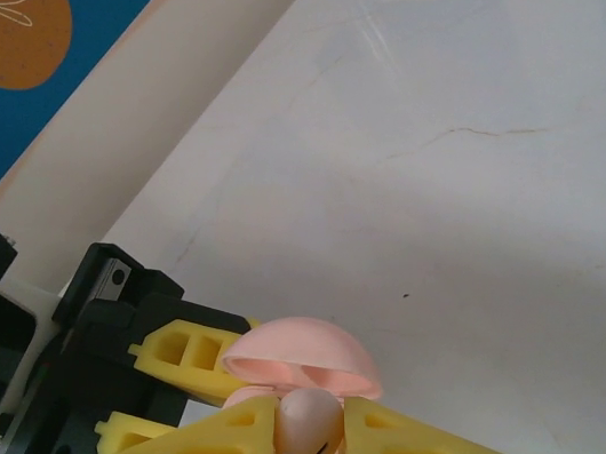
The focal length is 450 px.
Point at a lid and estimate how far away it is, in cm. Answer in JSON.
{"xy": [288, 353], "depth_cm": 11.7}
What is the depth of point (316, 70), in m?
0.509
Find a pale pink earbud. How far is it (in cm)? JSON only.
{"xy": [309, 419], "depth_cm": 8.0}
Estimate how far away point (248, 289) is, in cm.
38.4
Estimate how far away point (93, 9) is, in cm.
57.2
